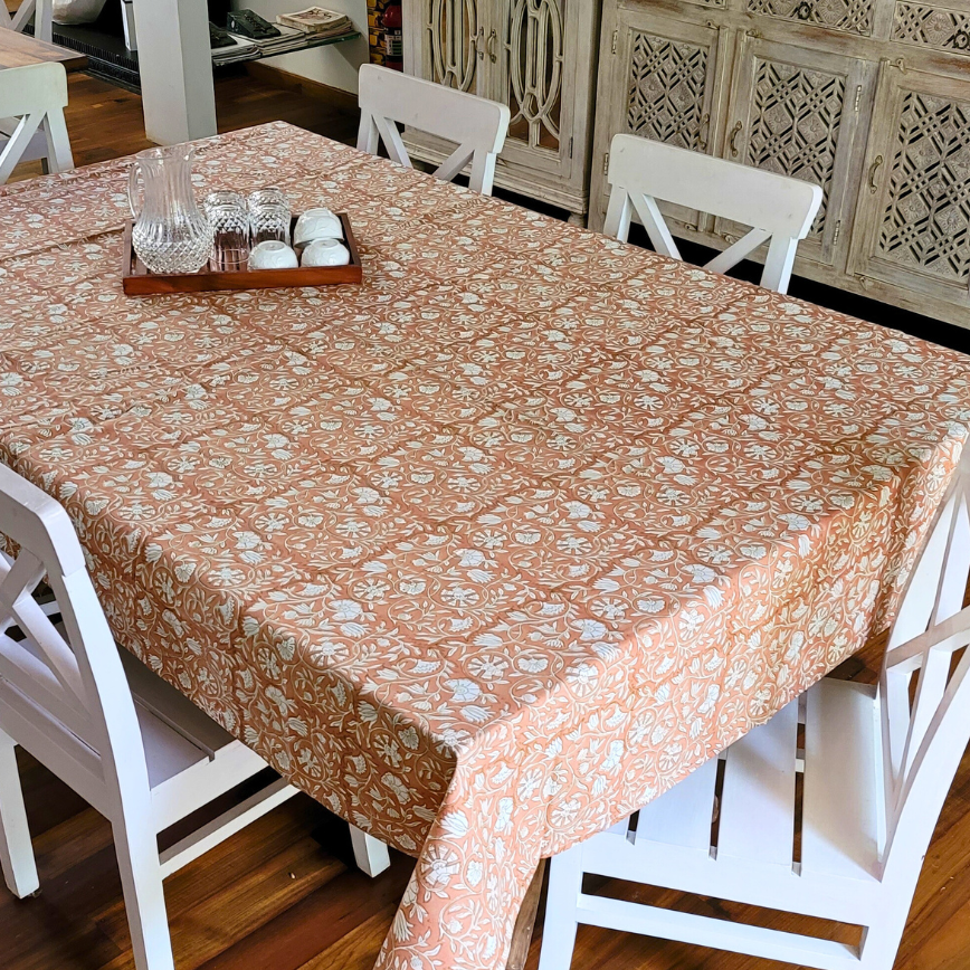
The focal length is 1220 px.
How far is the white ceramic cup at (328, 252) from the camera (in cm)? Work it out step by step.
Endpoints: (301, 255), (350, 253)
Actual span ~ 7.4 cm
Span in the image = sqrt((350 - 301)**2 + (255 - 253)**2) = 49 px
Distance = focal length * actual span / span in the image = 1220 * 7.4 / 49 = 184.2 cm
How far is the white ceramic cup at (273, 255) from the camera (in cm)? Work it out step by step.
Endpoints: (248, 258), (297, 255)
Actual span ~ 7.3 cm
Span in the image = sqrt((297 - 248)**2 + (258 - 255)**2) = 49 px
Distance = focal length * actual span / span in the image = 1220 * 7.3 / 49 = 181.8 cm
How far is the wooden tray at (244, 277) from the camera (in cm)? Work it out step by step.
Endpoints: (122, 261), (358, 251)
Actual span ~ 35.0 cm
Span in the image = sqrt((358 - 122)**2 + (261 - 251)**2) = 236 px
Distance = focal length * actual span / span in the image = 1220 * 35.0 / 236 = 180.9 cm
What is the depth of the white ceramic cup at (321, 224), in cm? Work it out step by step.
Endpoints: (293, 232), (343, 232)
Actual span ~ 7.8 cm
Span in the image = 343 - 293 = 50 px
Distance = focal length * actual span / span in the image = 1220 * 7.8 / 50 = 190.3 cm
